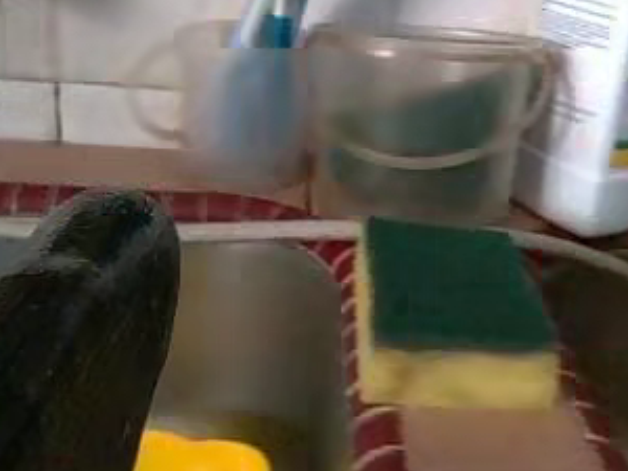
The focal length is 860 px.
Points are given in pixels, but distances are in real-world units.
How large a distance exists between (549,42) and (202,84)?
0.579ft

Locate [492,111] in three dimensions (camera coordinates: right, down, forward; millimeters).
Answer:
(84, -58, 388)

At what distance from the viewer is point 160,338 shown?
9.8 centimetres

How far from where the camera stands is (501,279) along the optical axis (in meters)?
0.331

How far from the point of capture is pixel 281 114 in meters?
0.433

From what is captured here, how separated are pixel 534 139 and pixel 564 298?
3.25 inches

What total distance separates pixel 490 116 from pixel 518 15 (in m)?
0.116

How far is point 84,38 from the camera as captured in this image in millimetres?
480

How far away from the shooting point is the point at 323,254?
0.409 m

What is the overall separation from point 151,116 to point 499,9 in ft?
0.690

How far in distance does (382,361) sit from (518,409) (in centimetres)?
5.1

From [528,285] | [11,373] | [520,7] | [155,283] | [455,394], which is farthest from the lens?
[520,7]

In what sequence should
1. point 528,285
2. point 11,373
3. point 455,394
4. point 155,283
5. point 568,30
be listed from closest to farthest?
point 11,373, point 155,283, point 455,394, point 528,285, point 568,30

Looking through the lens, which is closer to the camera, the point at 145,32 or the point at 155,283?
the point at 155,283

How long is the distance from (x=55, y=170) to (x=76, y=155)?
24mm

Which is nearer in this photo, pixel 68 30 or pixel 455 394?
pixel 455 394

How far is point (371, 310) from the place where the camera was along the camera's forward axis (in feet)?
1.008

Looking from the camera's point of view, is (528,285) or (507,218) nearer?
(528,285)

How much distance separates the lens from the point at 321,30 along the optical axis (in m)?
0.426

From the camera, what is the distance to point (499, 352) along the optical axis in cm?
29.4

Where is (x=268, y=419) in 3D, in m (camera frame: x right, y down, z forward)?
(-0.022, 0.095, 0.451)

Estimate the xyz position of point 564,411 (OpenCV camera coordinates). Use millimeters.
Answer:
(89, 62, 296)

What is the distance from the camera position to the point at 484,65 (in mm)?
381
